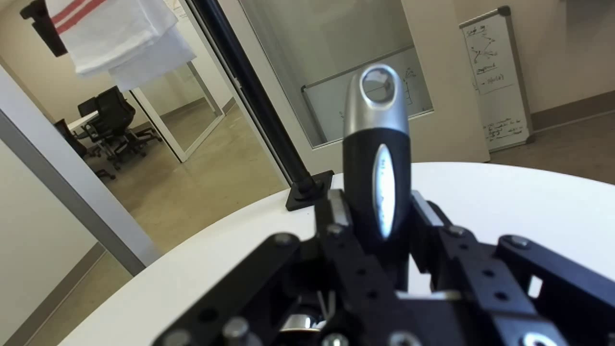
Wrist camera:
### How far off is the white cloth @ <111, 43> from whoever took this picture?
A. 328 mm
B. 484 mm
B.

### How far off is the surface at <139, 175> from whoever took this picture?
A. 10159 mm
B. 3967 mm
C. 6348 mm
B.

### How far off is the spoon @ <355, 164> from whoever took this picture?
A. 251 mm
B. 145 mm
B.

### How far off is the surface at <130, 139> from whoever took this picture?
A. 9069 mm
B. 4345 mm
B.

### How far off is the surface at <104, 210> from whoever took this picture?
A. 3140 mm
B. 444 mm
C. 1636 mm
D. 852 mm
D.

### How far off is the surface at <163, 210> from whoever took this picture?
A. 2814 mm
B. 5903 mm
A.

